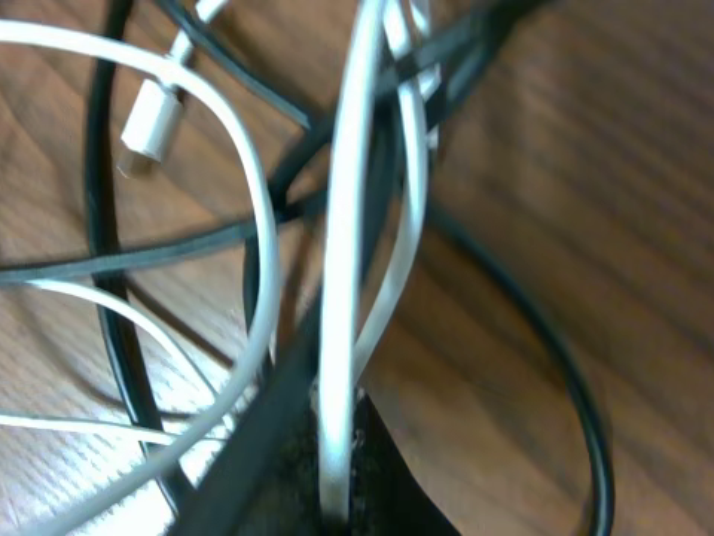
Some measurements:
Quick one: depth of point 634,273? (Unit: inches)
4.9
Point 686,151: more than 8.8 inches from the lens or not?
No.
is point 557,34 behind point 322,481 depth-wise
Yes.
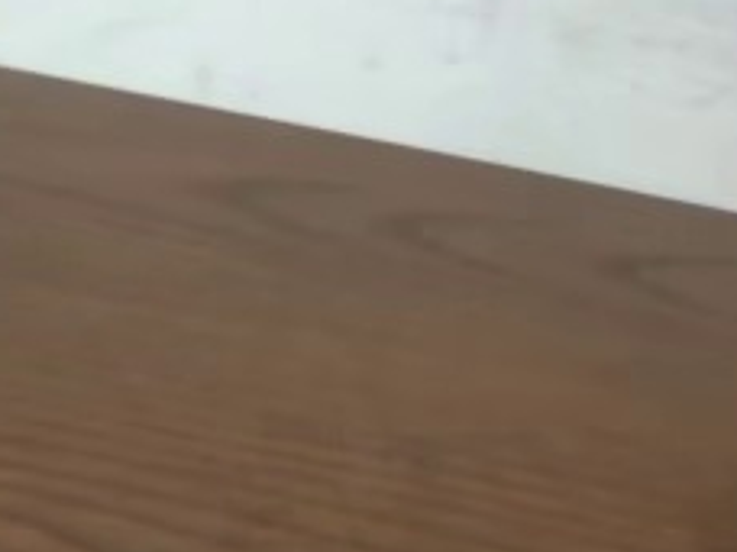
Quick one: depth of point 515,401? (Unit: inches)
16.4
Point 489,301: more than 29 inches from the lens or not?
No.
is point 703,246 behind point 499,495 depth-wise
Yes.
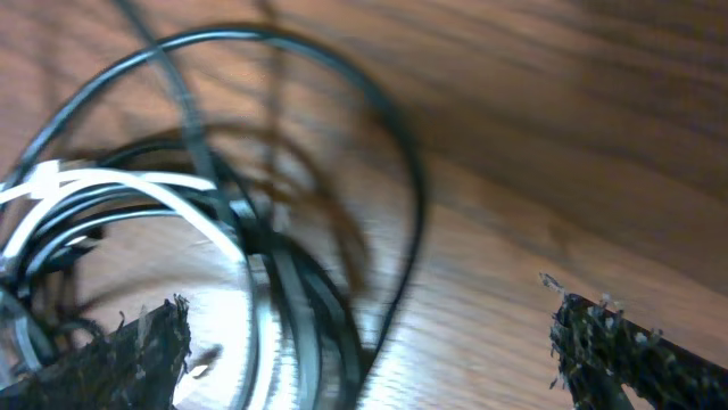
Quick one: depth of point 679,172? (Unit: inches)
4.4
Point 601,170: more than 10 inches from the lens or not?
No.
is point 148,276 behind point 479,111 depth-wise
Yes.
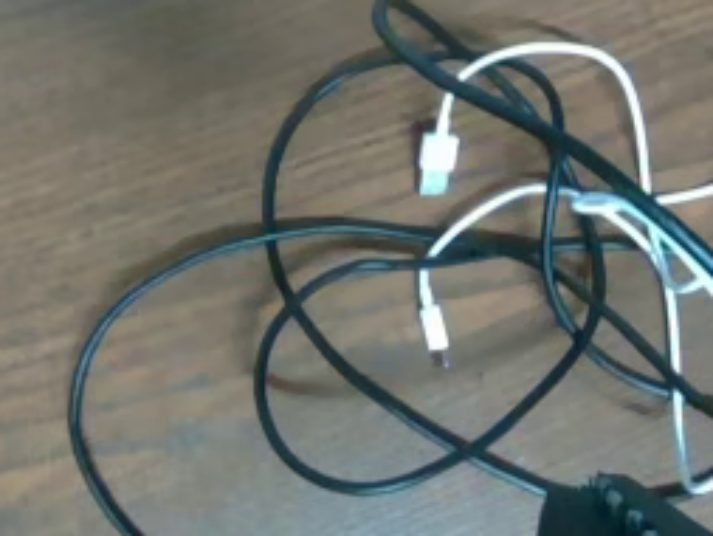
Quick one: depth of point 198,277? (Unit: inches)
14.8
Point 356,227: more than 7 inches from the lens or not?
Yes.
